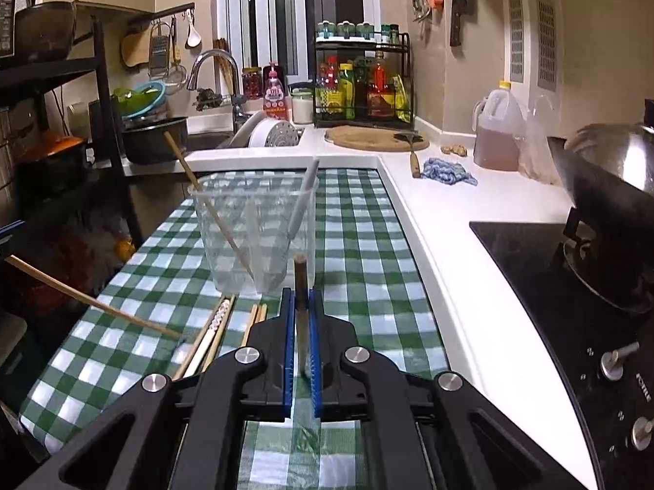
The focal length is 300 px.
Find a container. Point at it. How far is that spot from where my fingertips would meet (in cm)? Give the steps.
Where the fingertips would meet: at (303, 307), depth ≈ 12.9 cm
Container: at (255, 207), depth ≈ 33.5 cm
Ahead = object depth − fingertip depth = 33.5 − 12.9 = 20.6 cm
Right of the fingertips ≈ -5.1 cm
Down from the fingertips ≈ -5.5 cm
Distance = √(ahead² + right² + down²) = √(20.6² + (-5.1)² + (-5.5)²) = 21.9 cm
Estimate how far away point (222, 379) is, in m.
0.068
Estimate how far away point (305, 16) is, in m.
1.155
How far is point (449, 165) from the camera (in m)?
0.621
